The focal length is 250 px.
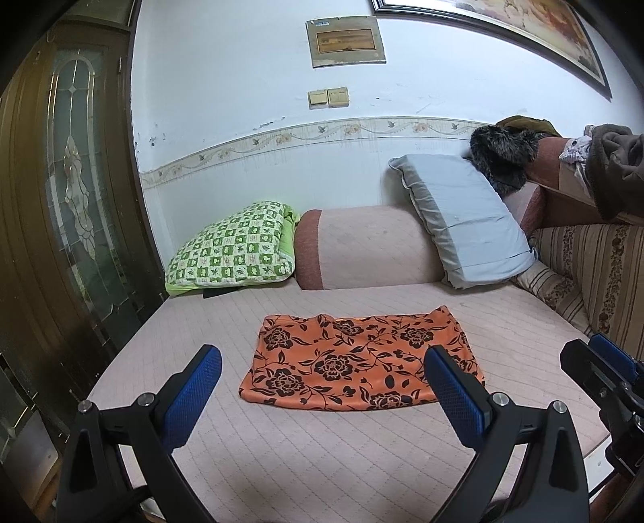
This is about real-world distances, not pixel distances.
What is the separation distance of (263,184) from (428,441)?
3.742ft

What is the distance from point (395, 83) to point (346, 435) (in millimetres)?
1254

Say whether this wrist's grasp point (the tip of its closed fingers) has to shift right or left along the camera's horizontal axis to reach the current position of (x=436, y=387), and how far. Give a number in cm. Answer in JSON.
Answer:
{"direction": "right", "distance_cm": 5.2}

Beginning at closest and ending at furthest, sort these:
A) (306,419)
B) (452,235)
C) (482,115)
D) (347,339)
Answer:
(306,419)
(347,339)
(452,235)
(482,115)

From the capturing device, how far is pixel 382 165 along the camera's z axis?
39.08 inches

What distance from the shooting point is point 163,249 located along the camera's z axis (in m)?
1.245

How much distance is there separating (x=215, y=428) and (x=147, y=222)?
122.4cm

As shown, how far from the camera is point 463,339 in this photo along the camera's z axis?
478 mm

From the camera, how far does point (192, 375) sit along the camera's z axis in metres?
0.083

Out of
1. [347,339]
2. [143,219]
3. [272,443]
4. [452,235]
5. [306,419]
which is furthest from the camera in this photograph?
[143,219]

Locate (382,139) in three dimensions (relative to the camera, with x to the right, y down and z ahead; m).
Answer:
(0.271, -0.601, 0.943)

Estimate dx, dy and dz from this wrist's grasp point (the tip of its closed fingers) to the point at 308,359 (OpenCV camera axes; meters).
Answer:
(-0.026, 0.145, 0.386)

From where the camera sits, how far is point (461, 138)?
2.875ft

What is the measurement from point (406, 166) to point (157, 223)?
4.362 feet

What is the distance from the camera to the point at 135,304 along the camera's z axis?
1.035m

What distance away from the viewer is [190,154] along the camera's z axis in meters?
1.041

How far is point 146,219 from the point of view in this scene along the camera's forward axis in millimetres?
1105

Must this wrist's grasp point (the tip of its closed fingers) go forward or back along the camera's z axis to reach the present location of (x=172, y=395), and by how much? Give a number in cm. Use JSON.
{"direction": "back", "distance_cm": 6.1}

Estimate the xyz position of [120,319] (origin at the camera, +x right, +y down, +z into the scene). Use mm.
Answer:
(-998, 212, 915)

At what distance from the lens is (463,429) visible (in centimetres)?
6.6

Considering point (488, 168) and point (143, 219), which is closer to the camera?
point (488, 168)

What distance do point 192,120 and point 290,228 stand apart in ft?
2.658

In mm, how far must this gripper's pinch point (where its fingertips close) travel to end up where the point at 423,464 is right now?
341

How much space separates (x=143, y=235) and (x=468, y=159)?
1.692 meters

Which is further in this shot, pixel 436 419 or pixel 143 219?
pixel 143 219

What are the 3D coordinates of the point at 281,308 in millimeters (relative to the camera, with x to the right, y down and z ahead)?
(-123, 101, 763)

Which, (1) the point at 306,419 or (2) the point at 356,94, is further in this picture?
(2) the point at 356,94
